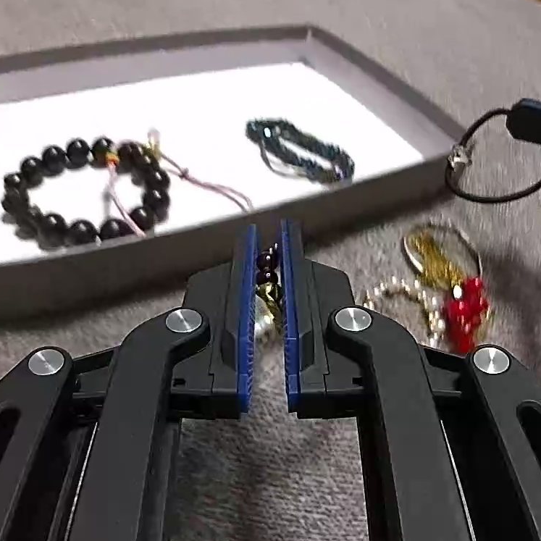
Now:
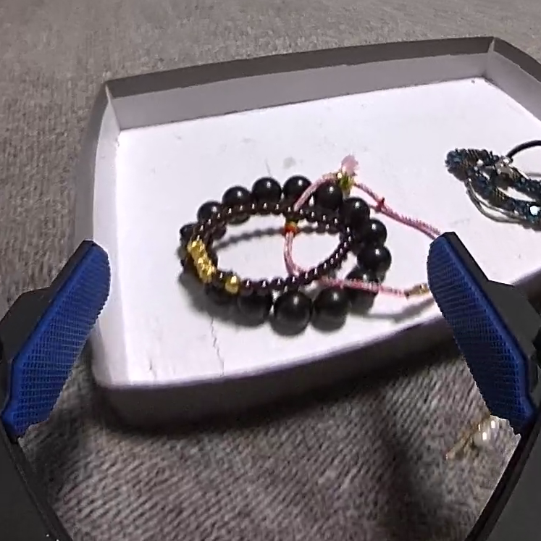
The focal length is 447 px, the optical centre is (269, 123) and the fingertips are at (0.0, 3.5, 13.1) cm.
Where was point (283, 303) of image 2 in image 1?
[73, 230]
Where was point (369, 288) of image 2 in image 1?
[146, 220]
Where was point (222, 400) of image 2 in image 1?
[20, 297]
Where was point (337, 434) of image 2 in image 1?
[108, 331]
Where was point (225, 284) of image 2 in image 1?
[30, 216]
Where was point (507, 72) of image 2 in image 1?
[323, 56]
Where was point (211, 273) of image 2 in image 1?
[22, 209]
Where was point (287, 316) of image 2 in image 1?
[77, 241]
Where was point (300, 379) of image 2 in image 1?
[80, 277]
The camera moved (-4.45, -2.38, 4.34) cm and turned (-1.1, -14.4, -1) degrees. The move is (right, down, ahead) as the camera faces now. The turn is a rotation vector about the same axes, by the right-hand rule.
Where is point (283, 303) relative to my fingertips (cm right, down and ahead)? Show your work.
In image 1: (73, 230)
Lens distortion: significant, but it mostly cancels in the depth
Corrected for the turn = (73, 230) rotated by (1.1, 14.4, 1) degrees = (195, 211)
Parallax in y = 211 - 303 = -92 px
Pixels from centre = 211 - 123 = 88 px
Depth = (focal length × move down - pixels from centre × move ahead) / parallax = (447 × (-2.38) - 88 × 4.34) / (-92) = (-1063.86 - 381.92) / (-92) = -1445.78 / (-92) = 15.7 cm
Right of the camera ≈ 0.5 cm
Down from the camera ≈ 6.7 cm
Offset = (right, down, depth) - fingertips = (0.5, 6.7, 15.7) - (0.0, 3.5, 13.1) = (0.5, 3.2, 2.6) cm
Between the fingers? no
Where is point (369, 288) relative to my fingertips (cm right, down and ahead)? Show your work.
In image 1: (146, 220)
Lens distortion: too large to triangulate
Depth ≈ 15.5 cm
Right of the camera ≈ 3.7 cm
Down from the camera ≈ 6.1 cm
Offset = (right, down, depth) - fingertips = (3.7, 6.1, 15.5) - (0.0, 3.5, 13.1) = (3.7, 2.6, 2.4) cm
Between the fingers? no
